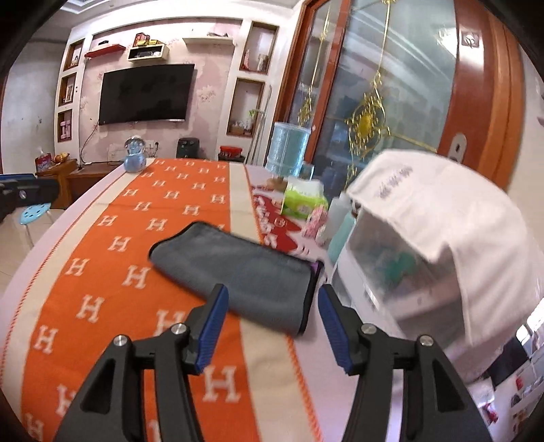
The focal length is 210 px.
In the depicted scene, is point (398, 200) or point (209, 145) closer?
point (398, 200)

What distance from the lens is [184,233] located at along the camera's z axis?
0.415 metres

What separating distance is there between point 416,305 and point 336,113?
2.551 ft

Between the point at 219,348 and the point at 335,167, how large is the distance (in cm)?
71.9

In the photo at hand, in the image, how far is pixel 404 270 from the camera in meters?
0.285

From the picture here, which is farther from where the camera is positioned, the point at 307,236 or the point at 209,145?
the point at 209,145

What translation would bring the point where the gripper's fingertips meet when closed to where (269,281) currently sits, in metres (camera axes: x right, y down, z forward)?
(-0.008, 0.048, 0.238)

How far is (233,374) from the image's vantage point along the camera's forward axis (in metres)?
0.222

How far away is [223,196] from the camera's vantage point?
64.2cm

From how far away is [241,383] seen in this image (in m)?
0.213

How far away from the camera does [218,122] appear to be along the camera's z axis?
189.9cm

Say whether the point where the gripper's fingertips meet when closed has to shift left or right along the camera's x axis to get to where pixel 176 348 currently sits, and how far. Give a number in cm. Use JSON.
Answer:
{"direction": "left", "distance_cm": 3.7}

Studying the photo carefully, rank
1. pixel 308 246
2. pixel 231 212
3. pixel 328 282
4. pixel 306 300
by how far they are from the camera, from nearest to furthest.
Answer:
1. pixel 306 300
2. pixel 328 282
3. pixel 308 246
4. pixel 231 212

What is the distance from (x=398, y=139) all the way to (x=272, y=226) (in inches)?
16.43

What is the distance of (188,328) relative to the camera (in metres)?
0.074

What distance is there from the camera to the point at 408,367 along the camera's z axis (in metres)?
0.059

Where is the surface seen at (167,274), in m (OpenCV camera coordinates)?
(-0.183, 0.070, 0.323)

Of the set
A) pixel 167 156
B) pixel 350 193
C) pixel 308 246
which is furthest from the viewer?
pixel 167 156

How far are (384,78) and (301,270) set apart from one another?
0.613m

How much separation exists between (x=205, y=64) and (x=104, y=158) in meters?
1.563

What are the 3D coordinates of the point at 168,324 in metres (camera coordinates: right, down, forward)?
(-0.154, 0.133, 0.257)

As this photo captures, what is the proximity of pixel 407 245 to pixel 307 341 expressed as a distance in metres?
0.216

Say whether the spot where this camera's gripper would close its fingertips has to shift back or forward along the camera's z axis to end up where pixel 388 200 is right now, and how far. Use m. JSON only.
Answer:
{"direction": "forward", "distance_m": 0.090}

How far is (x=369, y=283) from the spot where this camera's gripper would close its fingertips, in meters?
0.180

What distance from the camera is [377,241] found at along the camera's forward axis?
29.1 cm

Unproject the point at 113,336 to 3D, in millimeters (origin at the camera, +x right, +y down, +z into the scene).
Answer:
(-230, 148, 207)
